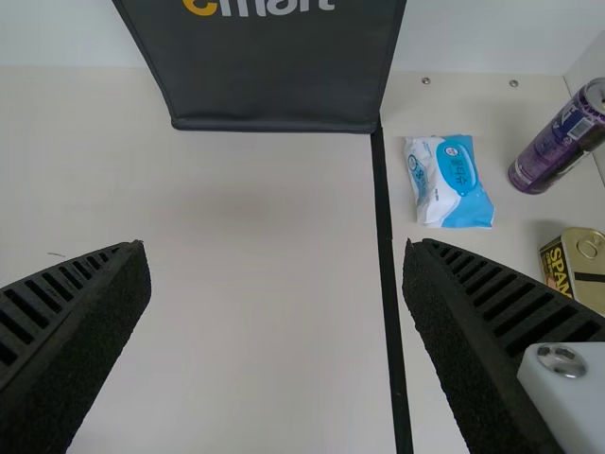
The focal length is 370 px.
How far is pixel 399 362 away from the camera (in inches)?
16.05

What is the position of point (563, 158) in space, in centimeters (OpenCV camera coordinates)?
(30.3, -7.9, 42.8)

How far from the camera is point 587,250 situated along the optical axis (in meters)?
0.419

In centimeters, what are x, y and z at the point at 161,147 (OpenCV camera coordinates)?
(-20.1, -11.2, 52.3)

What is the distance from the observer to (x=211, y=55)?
1.390 feet

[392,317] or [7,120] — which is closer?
[392,317]

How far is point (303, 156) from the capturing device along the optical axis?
0.519 metres

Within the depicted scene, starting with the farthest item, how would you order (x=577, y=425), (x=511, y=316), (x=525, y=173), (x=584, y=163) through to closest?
(x=584, y=163) > (x=525, y=173) > (x=511, y=316) > (x=577, y=425)

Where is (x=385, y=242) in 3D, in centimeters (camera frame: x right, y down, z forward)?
(10.3, 2.0, 46.7)

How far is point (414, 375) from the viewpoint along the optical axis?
40.2 centimetres

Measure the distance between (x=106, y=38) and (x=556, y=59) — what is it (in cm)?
68.9

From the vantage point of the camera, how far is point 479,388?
0.225 ft

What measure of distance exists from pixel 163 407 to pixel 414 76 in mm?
577

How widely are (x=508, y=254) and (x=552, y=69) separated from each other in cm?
34.6

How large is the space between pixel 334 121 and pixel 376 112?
0.060 meters

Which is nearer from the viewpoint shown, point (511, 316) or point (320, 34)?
point (511, 316)

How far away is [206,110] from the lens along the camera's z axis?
511 mm

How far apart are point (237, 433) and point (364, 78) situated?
0.425m

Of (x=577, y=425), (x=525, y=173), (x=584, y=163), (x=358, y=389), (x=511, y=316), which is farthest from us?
(x=584, y=163)

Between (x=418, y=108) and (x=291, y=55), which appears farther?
(x=418, y=108)

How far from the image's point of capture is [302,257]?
45.6 cm

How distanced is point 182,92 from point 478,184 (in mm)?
389

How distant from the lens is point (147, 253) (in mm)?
455
